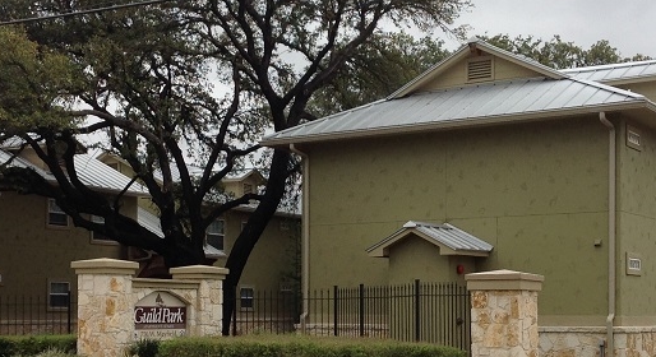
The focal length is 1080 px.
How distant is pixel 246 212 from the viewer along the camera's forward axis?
4522cm

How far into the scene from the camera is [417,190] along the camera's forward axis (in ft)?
89.3

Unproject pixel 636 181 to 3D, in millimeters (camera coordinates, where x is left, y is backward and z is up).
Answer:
(-7172, -25295, -75)

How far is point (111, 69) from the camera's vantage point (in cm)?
3096

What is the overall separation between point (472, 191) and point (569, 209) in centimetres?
250

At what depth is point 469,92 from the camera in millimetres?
28393

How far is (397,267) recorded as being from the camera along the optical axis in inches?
1000

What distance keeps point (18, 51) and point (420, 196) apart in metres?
10.7

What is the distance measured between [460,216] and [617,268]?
4072mm

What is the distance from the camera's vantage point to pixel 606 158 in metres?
24.5

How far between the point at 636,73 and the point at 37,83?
15595 mm

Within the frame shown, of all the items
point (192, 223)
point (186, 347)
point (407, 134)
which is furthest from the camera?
point (192, 223)

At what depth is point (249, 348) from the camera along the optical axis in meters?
18.4

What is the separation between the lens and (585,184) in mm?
24882

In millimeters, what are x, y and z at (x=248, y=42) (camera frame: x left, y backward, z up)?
(2538, -34428, 4323)

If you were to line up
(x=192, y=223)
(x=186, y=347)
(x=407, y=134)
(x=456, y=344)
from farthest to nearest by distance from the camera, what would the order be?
(x=192, y=223) → (x=407, y=134) → (x=456, y=344) → (x=186, y=347)

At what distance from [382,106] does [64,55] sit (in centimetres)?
892

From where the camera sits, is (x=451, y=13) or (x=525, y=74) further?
(x=451, y=13)

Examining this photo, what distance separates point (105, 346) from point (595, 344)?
11179mm

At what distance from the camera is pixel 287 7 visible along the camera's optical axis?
114 ft

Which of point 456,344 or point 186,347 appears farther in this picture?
point 456,344

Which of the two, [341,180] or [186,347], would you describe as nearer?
[186,347]

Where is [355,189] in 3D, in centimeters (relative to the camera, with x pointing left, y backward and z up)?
(-72, -2826, -28)
